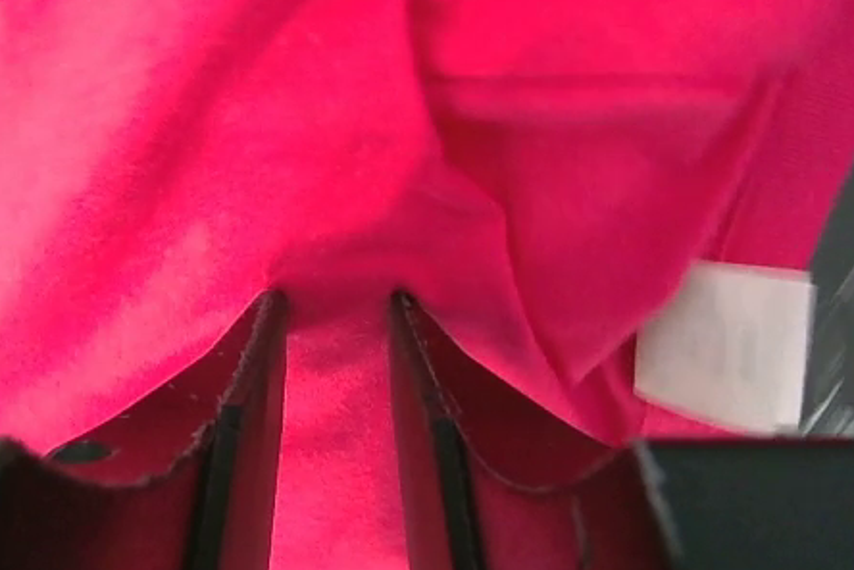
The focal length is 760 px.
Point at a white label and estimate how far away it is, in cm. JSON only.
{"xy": [724, 351], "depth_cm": 13.9}
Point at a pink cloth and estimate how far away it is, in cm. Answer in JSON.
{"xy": [116, 37], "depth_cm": 12.7}
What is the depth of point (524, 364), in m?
0.145
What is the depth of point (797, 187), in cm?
13.3
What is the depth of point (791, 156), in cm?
13.2
